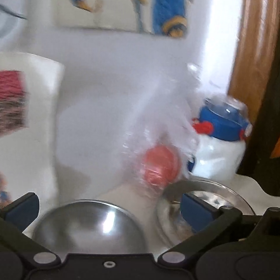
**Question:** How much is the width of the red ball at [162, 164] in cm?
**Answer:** 7.2

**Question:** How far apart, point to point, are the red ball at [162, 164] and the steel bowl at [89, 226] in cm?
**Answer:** 14.5

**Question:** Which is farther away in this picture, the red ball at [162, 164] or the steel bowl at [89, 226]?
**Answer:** red ball

